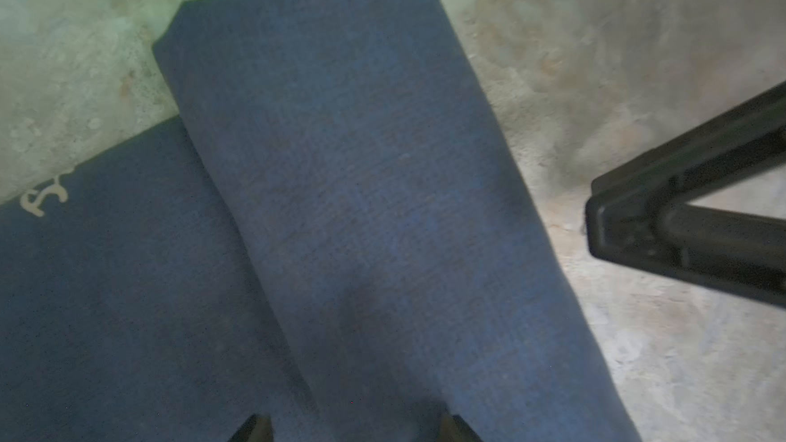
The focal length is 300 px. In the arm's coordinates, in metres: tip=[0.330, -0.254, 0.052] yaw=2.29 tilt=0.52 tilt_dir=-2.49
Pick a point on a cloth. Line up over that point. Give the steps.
Cloth: pixel (391, 308)
Where the gripper would land: (358, 377)
Offset right in the picture ≈ 0.010 m
Offset up in the picture ≈ 0.033 m
Picture right, in the arm's axes = (cos(yaw), sin(yaw)) = (cos(2.29), sin(2.29)) = (-0.659, 0.752)
Picture up, in the arm's axes = (-sin(yaw), cos(yaw)) = (-0.752, -0.659)
Move = offset right × picture right + offset up × picture up = 0.010 × (-0.659, 0.752) + 0.033 × (-0.752, -0.659) = (-0.031, -0.014) m
Goal = tip + move = (0.330, -0.254) + (-0.031, -0.014) = (0.299, -0.268) m
Distance to move = √((-0.031)² + (-0.014)²) = 0.034 m
Lined up before the move (within 0.02 m)? 0.034 ≥ 0.02, so no
